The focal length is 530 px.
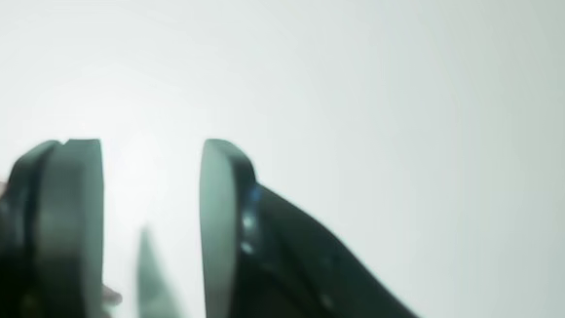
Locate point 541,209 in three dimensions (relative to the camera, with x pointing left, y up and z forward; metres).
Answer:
(-0.107, -0.023, 0.250)

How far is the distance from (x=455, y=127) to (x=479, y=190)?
0.093 feet

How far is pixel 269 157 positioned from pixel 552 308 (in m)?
0.14

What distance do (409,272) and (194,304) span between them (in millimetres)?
89

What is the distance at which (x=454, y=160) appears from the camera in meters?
0.24

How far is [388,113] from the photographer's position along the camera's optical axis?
23.5 centimetres

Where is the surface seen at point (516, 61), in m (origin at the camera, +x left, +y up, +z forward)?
(-0.098, 0.040, 0.259)

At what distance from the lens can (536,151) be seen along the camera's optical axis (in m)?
0.25

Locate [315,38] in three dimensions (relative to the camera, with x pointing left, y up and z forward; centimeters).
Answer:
(-1.1, 4.8, 22.9)

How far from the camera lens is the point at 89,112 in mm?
194

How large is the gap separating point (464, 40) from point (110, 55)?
0.492 feet

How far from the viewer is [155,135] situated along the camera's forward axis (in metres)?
0.20

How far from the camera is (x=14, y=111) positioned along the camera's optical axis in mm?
184

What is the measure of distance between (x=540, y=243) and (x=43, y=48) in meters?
0.22

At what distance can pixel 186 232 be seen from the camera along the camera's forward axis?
0.20 metres

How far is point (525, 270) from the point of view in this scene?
0.797ft

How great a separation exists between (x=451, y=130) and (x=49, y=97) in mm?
164

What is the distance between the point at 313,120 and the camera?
22.3 centimetres
